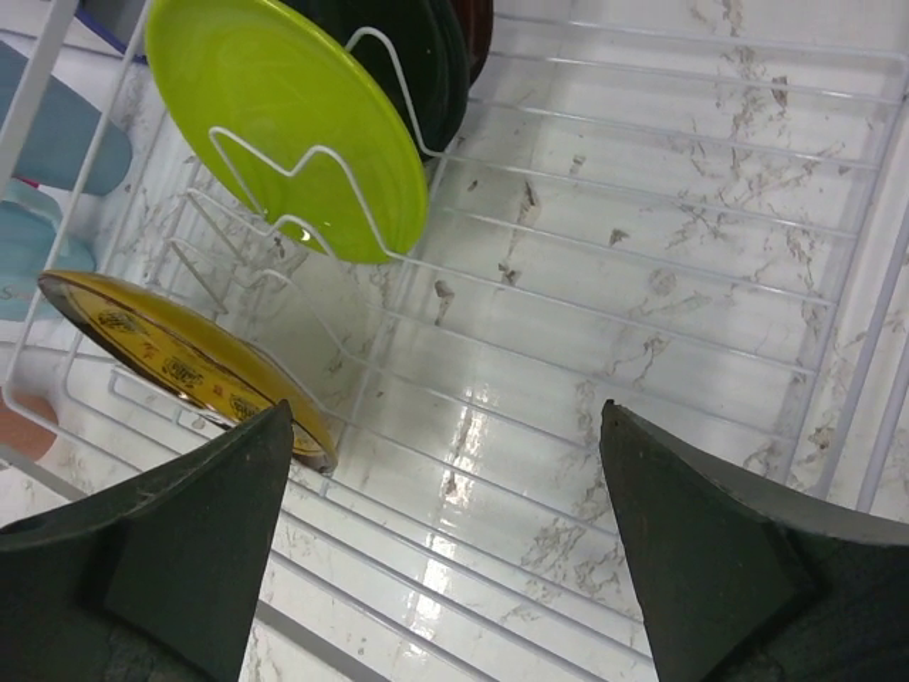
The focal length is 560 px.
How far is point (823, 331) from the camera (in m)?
0.224
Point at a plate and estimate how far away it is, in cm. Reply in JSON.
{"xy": [121, 327], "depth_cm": 27.9}
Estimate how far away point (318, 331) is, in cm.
32.8
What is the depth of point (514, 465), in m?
0.275
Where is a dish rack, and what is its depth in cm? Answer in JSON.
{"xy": [668, 230], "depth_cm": 26.8}
